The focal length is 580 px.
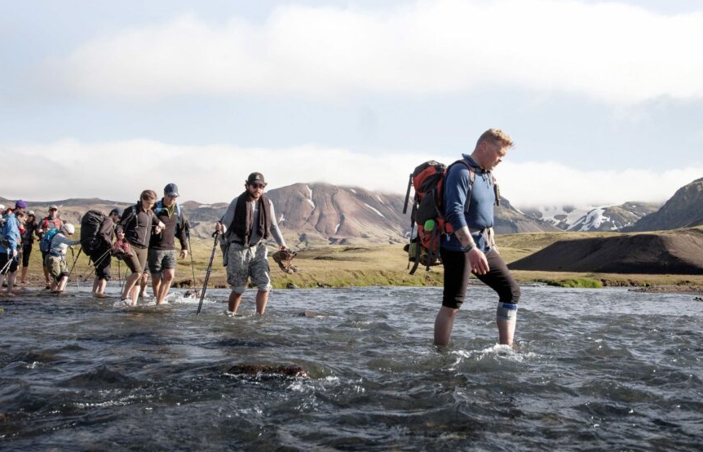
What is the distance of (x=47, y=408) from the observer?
18.4ft

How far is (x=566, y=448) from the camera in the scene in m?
4.78

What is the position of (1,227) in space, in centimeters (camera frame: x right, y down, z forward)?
(-1186, 4, 1956)

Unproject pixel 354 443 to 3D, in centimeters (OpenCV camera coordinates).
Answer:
(2, 183, 485)

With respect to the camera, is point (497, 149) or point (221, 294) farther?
point (221, 294)

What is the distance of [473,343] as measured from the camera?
399 inches

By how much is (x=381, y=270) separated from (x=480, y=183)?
125 feet

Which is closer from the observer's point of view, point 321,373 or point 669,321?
point 321,373

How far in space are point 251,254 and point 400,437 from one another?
8919 millimetres

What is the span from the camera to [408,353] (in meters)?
9.02

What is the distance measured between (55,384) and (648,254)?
265ft

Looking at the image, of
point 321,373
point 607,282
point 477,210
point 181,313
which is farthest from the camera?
point 607,282

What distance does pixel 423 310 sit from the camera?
18.2 m

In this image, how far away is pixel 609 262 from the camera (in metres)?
78.5

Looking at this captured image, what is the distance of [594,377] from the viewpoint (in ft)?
24.5

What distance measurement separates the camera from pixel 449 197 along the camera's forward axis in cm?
864

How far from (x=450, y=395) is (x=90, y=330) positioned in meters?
7.73

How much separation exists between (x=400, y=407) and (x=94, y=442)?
113 inches

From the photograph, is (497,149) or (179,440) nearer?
(179,440)

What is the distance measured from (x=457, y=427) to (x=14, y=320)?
1097cm

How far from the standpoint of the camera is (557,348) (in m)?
9.85

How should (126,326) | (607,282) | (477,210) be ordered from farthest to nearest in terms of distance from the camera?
(607,282)
(126,326)
(477,210)

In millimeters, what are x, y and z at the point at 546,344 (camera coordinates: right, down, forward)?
(3477, 2122, 10308)
